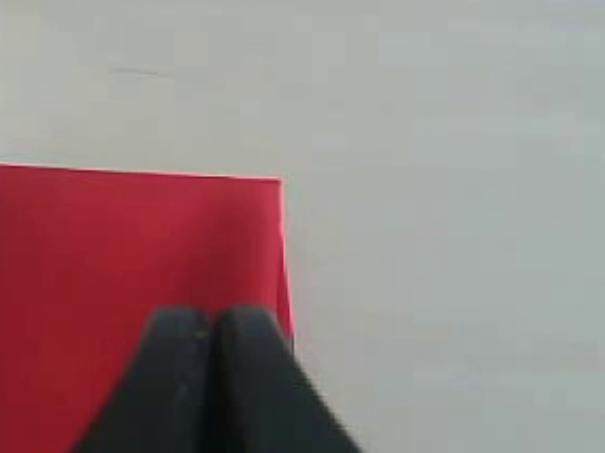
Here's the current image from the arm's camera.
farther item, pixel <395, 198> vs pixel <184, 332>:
Pixel <395, 198>.
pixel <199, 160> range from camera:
20 inches.
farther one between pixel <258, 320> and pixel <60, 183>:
Pixel <60, 183>.
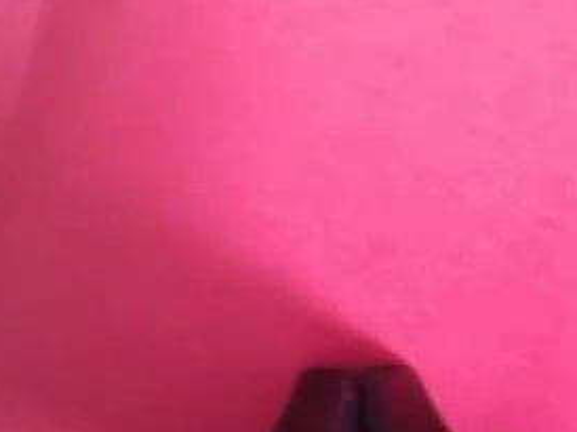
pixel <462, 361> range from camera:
5 inches.
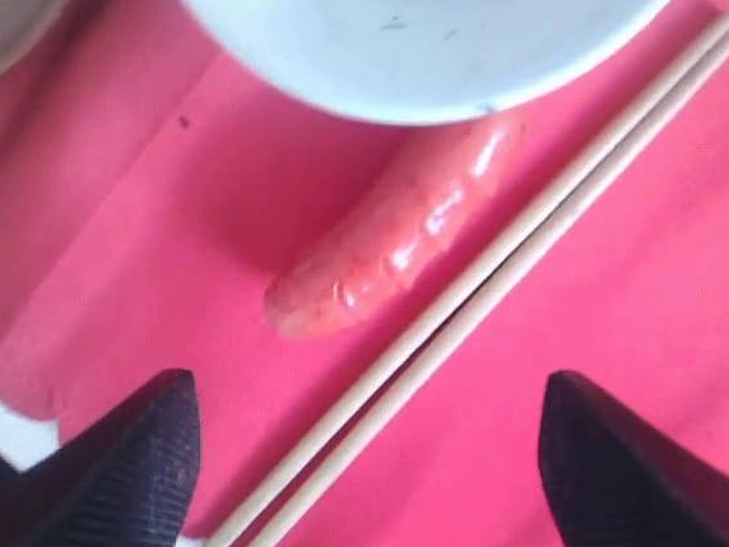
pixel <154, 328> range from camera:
8 inches.
